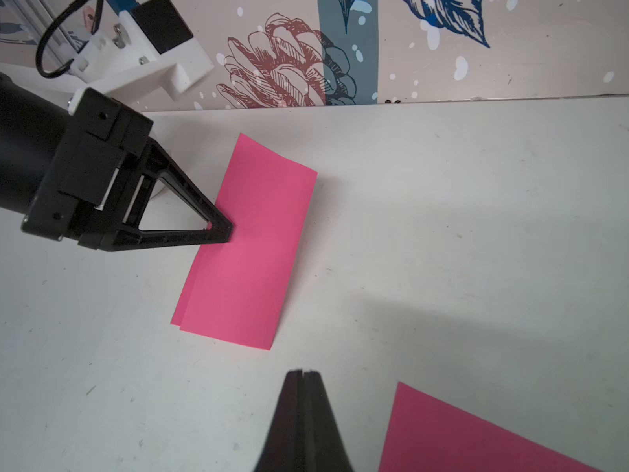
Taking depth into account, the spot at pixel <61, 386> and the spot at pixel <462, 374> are 31.4 cm apart.
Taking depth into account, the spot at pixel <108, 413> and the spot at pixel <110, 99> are 21.0 cm apart.
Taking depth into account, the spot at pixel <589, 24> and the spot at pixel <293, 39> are 38.1 cm apart.
